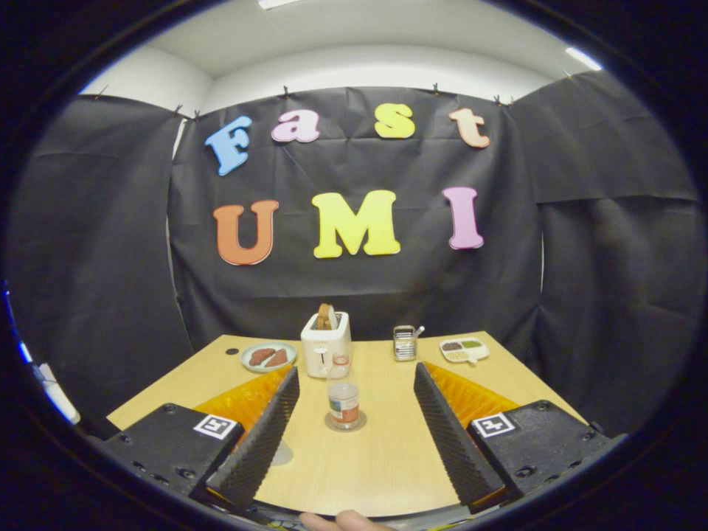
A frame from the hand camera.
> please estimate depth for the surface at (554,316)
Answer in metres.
roughly 0.811 metres
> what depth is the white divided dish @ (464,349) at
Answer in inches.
roughly 27.0 inches
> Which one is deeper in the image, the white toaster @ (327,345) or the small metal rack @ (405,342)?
the small metal rack
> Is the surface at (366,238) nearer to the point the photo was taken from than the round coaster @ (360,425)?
nope
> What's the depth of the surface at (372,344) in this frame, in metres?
roughly 0.797 metres
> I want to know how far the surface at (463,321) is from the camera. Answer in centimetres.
roughly 95.0 centimetres
